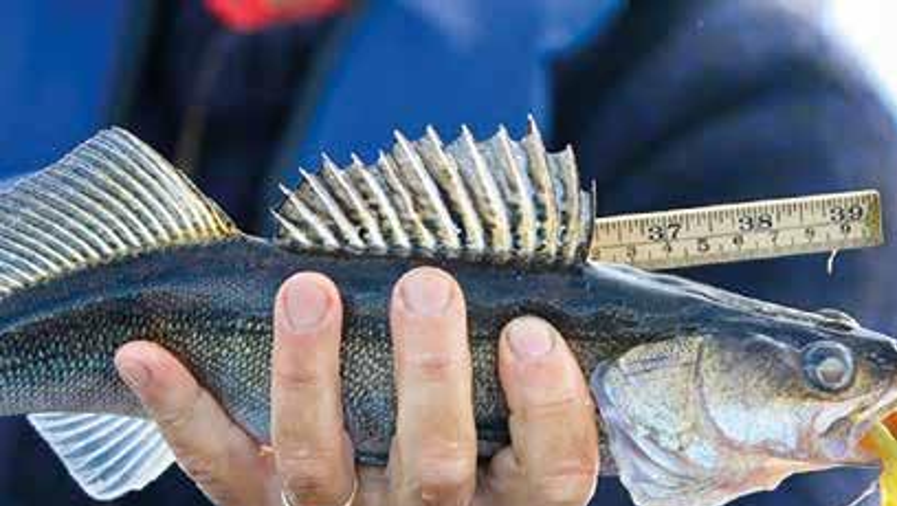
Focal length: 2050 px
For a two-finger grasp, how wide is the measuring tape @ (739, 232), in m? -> 0.016
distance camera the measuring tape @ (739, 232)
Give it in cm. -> 61.1
